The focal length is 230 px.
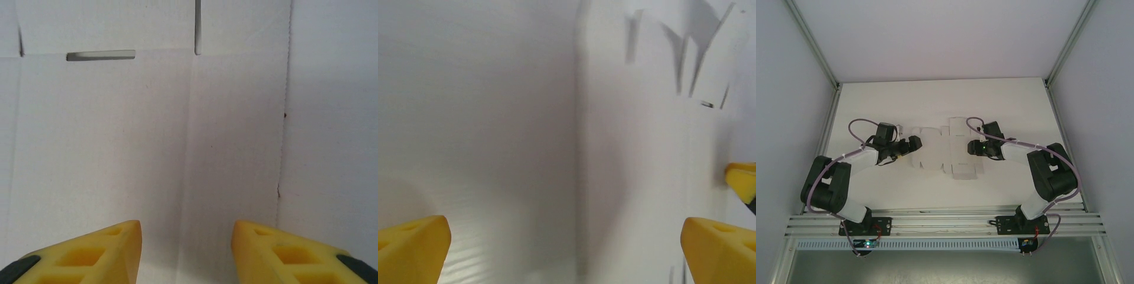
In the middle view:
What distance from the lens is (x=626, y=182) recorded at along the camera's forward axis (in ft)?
0.643

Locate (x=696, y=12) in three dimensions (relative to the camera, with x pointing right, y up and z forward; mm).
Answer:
(149, 147, 261)

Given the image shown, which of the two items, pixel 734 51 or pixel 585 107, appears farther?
pixel 734 51

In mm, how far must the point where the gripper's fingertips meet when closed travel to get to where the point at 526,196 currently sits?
49

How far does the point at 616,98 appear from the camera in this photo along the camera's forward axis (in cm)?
18.2

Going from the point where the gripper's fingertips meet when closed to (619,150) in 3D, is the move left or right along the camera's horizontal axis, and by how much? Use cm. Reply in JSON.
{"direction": "right", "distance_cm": 4.2}

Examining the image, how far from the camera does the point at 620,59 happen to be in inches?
7.17

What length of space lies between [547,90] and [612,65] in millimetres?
65

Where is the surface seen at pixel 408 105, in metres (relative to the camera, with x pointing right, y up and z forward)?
(-0.067, 0.015, 0.097)

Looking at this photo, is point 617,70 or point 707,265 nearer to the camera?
point 707,265

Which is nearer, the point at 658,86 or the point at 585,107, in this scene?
the point at 585,107

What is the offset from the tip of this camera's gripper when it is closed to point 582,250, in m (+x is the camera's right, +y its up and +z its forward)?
(0.011, -0.043, 0.073)

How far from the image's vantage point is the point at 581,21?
15.5 cm

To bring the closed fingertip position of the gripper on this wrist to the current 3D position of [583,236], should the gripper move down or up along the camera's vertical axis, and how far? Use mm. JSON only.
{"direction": "down", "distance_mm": 34}

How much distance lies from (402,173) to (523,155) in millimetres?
58

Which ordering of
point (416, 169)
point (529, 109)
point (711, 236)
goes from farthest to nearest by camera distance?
point (529, 109)
point (416, 169)
point (711, 236)

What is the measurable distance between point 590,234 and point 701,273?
0.320ft

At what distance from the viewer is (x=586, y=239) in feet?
0.553

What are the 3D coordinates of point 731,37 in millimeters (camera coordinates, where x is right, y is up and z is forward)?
(244, 154, 336)

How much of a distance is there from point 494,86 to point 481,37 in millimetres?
24

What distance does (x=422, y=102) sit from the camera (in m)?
0.101

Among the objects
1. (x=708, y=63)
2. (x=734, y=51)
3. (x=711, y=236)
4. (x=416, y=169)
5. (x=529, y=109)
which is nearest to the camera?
(x=711, y=236)

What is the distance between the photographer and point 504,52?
0.123 m

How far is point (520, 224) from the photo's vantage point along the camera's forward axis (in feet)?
0.440

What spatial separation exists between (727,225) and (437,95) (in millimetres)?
128

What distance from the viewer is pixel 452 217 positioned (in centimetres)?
11.0
